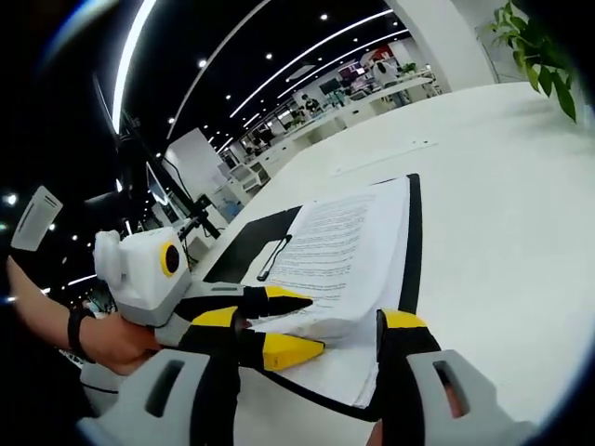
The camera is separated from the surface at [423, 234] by 18.4 centimetres.
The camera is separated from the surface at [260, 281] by 28.1 centimetres.
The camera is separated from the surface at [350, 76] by 368.6 centimetres.
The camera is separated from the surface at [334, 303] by 17.4 centimetres.
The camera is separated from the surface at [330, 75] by 456.8 centimetres.
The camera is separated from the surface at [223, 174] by 361.1 centimetres.
